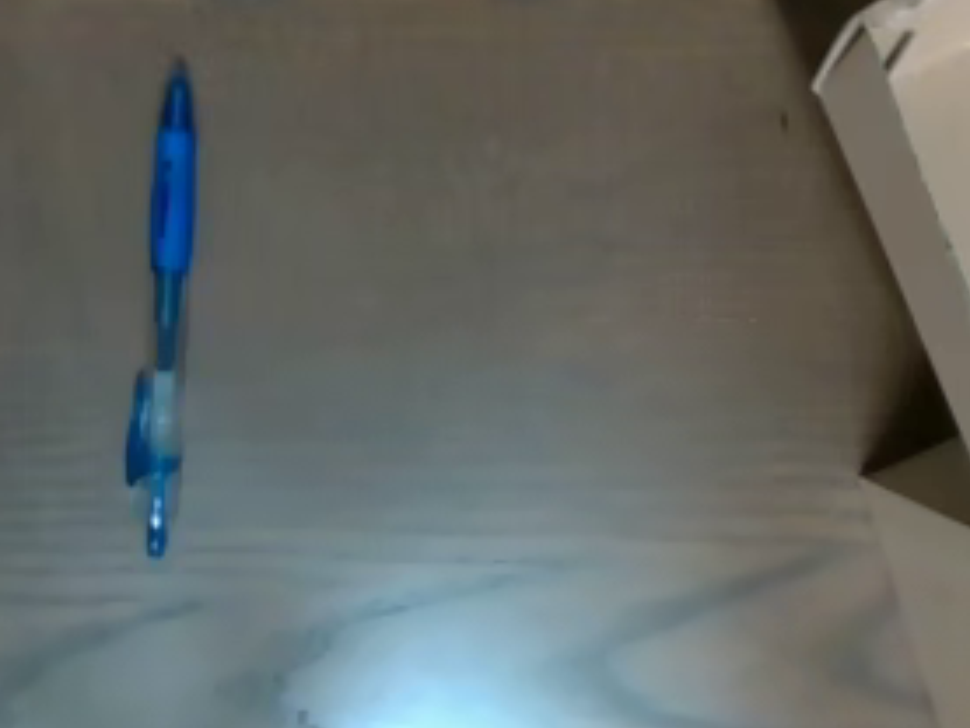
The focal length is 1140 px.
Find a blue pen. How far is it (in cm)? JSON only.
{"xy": [155, 456], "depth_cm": 34.8}
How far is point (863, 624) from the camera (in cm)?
41.4
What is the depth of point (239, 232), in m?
0.344
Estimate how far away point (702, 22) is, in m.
0.356
